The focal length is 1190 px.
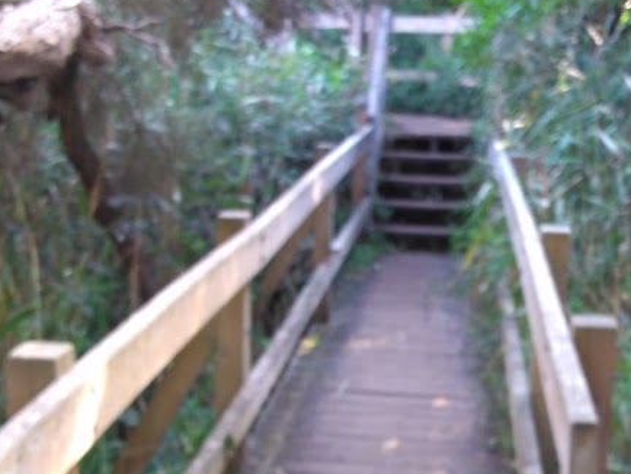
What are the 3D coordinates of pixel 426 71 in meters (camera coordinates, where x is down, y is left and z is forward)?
(-1.98, -1.35, 14.51)

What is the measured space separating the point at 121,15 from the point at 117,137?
597 millimetres

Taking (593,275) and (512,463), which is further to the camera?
(593,275)

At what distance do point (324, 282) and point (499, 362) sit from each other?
1264mm

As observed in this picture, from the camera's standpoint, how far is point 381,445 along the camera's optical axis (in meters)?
5.11

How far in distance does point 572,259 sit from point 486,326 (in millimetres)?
1111

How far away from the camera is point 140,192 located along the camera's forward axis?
20.0 feet

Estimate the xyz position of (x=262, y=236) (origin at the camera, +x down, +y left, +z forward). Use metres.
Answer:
(0.00, 0.21, 4.66)

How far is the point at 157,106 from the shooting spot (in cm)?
617

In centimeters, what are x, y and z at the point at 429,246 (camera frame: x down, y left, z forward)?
(10, -114, 1187)

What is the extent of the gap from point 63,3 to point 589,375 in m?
2.81

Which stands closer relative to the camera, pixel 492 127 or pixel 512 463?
pixel 512 463

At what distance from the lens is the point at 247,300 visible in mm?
4450

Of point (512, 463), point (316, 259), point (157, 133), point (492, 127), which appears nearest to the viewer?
point (512, 463)

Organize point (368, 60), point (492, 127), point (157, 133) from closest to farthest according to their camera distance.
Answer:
1. point (157, 133)
2. point (492, 127)
3. point (368, 60)

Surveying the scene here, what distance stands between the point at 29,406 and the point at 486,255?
18.7 ft

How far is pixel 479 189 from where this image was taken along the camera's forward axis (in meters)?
10.2

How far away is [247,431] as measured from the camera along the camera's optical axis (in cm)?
443

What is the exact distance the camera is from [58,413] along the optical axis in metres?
2.31

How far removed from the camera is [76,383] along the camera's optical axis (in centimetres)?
245

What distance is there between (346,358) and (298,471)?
1920mm

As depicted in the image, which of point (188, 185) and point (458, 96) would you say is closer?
point (188, 185)

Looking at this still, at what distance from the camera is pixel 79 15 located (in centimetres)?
501
